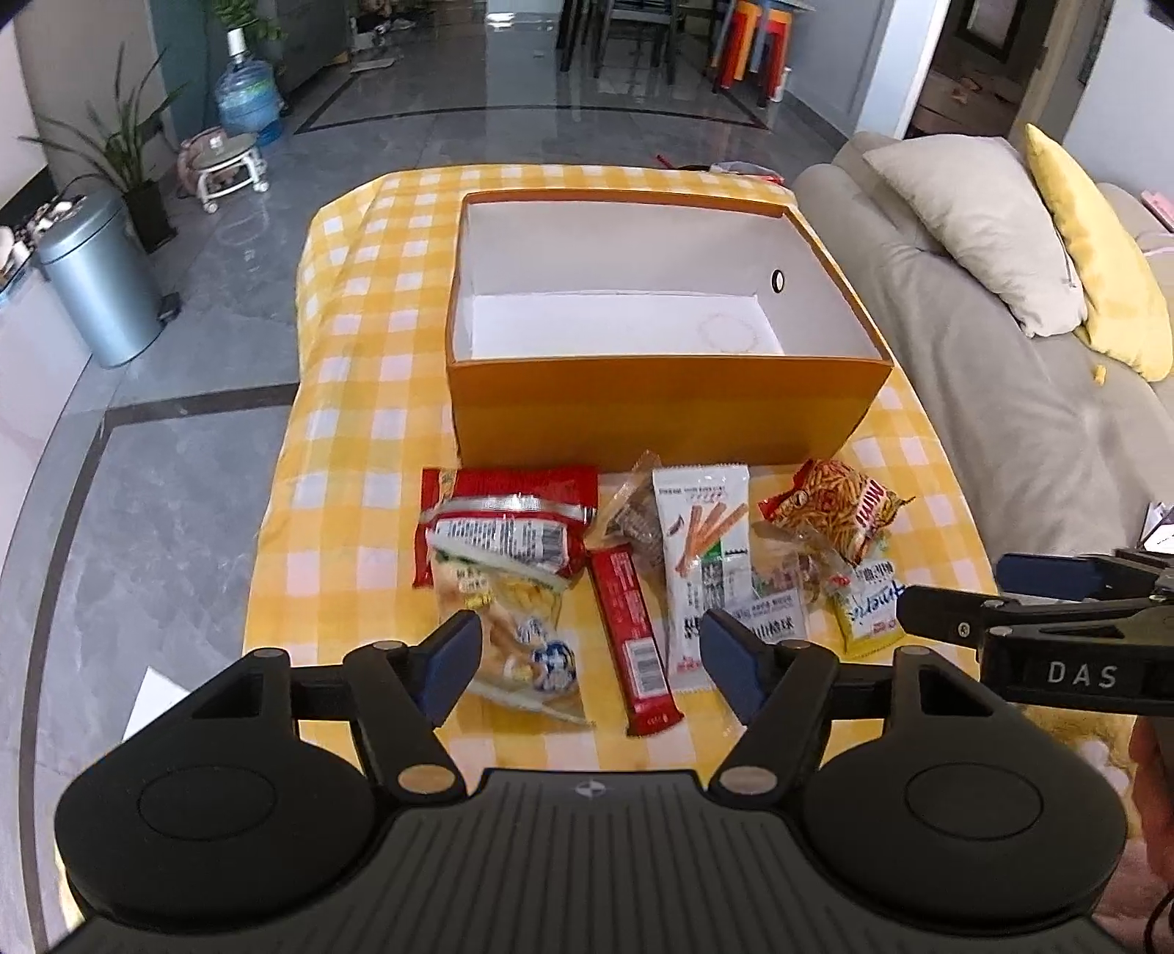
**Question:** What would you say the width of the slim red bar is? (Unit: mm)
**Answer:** About 27 mm.

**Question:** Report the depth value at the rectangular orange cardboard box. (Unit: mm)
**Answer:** About 344 mm.

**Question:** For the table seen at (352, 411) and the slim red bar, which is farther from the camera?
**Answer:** The table.

